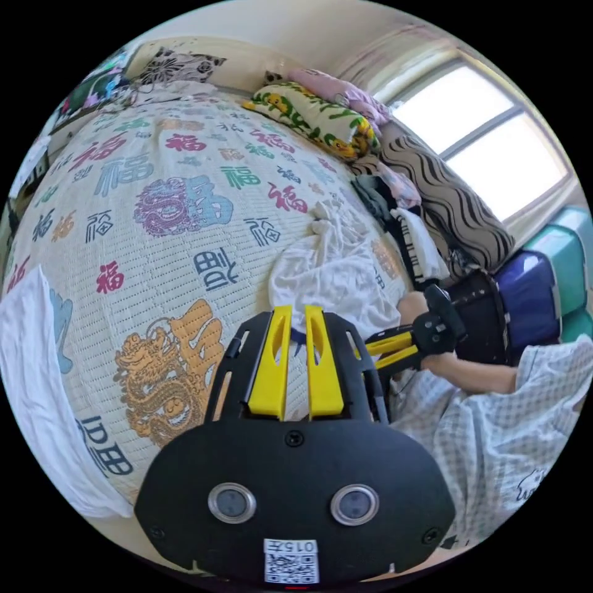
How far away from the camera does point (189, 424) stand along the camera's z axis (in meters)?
0.192

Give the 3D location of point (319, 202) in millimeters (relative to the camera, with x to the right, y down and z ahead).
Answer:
(70, -346, 541)

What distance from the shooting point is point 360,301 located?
18.61 inches

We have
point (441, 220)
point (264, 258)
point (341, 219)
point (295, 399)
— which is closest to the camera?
point (295, 399)

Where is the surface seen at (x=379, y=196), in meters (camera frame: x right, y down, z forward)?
(0.476, -0.628, 0.856)

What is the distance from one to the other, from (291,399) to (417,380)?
0.409 m

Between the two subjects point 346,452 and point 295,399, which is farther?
point 295,399

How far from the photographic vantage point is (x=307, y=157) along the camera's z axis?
2.458 ft

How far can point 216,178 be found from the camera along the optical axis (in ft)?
1.223

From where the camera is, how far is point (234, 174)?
0.411 metres

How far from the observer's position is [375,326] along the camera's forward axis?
48.1 centimetres

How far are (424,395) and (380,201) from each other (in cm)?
98.7

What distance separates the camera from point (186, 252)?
0.279 metres

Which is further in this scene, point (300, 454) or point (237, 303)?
point (237, 303)

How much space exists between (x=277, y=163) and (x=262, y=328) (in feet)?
2.377

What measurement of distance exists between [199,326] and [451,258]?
1442mm

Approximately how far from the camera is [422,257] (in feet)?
2.382

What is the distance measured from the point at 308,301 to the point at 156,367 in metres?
0.316

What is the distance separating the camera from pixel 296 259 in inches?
16.18

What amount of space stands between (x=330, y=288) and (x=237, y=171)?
45.4 centimetres

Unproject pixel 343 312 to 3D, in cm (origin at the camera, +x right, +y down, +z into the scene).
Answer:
(11.1, 2.5, 42.6)

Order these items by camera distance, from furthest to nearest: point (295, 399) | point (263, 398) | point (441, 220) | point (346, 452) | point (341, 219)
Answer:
point (441, 220), point (341, 219), point (295, 399), point (263, 398), point (346, 452)

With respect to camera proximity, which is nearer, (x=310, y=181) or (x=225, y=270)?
(x=225, y=270)
